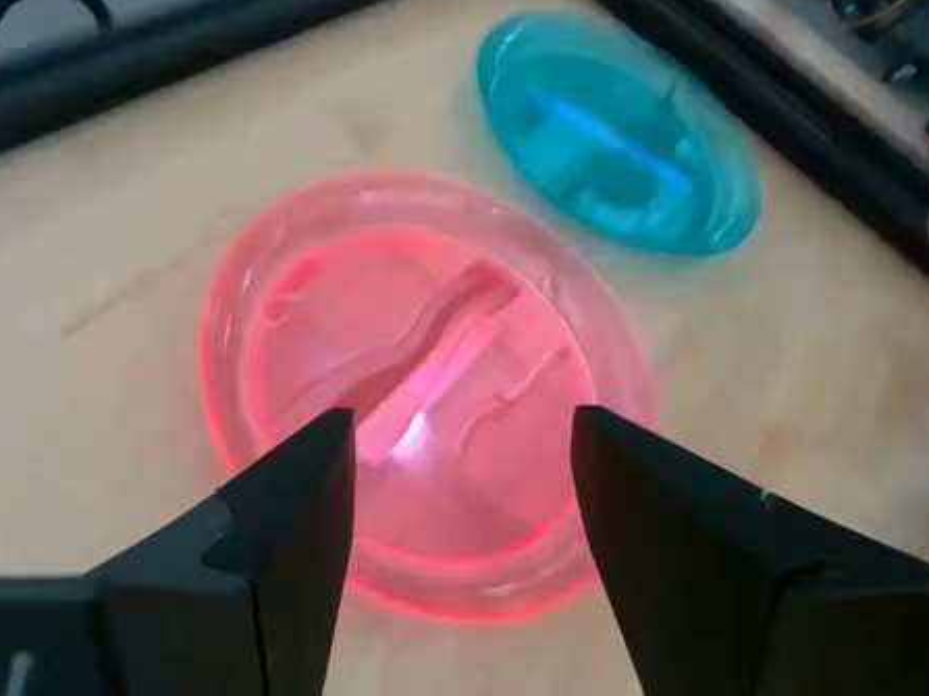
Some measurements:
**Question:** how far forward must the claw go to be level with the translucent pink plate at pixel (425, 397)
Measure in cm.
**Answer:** It's 10.2 cm.

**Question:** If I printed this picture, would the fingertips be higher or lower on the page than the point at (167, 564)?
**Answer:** The fingertips are higher in the picture.

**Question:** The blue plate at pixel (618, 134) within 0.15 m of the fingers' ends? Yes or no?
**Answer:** No

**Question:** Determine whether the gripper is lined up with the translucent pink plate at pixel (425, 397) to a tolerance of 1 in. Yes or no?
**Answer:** No

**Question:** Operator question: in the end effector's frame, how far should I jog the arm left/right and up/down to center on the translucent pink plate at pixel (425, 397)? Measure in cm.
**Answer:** It's 0.2 cm left and 4.1 cm down in the gripper's frame.

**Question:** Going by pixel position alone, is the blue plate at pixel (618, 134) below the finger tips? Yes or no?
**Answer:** No.

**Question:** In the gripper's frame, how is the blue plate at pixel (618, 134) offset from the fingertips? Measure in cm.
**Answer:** In the end effector's own frame, reaching the blue plate at pixel (618, 134) takes a move of 9.9 cm right, 3.3 cm up and 25.4 cm forward.

